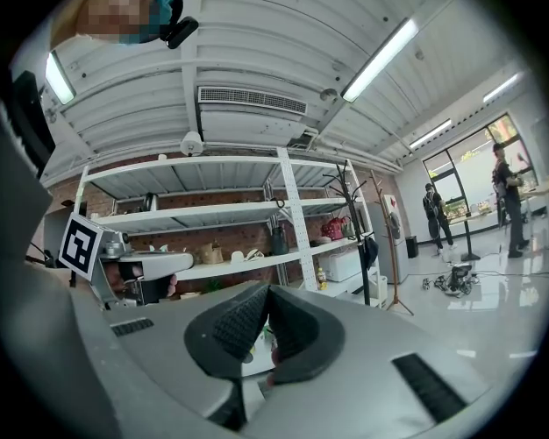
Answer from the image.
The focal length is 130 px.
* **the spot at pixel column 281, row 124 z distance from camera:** 1482 mm
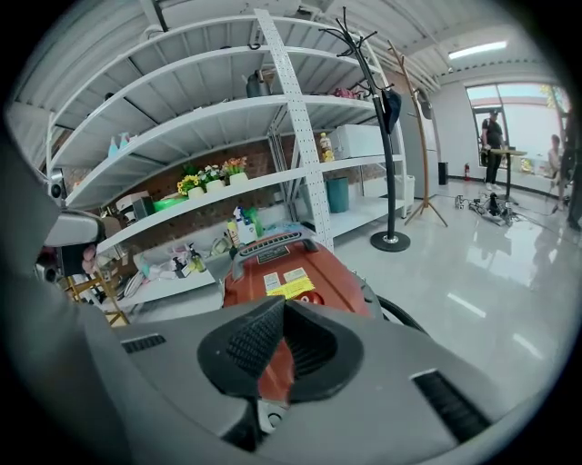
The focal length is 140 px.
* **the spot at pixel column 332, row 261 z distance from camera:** 217 mm
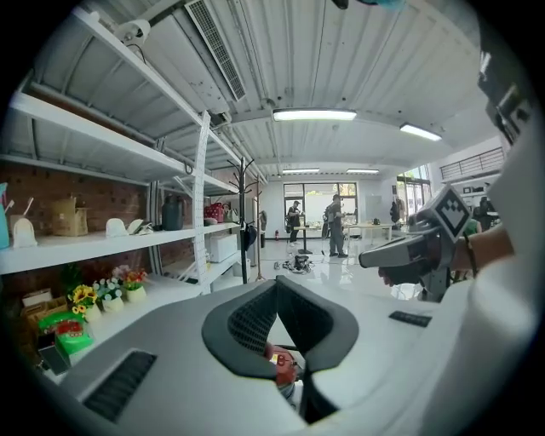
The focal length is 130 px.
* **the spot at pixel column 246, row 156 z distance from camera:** 2758 mm
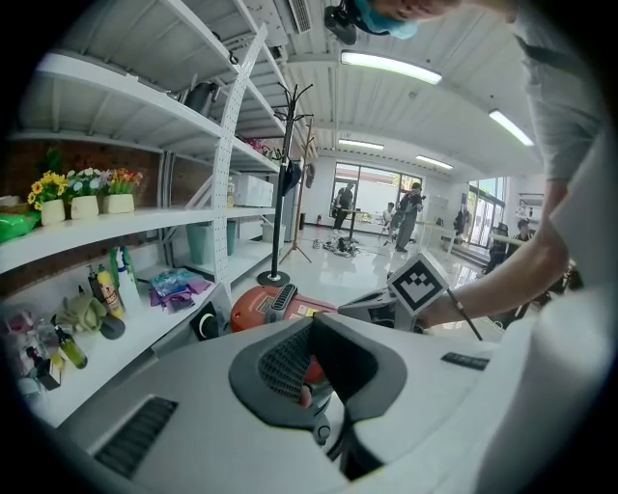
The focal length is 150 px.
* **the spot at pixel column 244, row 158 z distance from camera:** 1055 mm
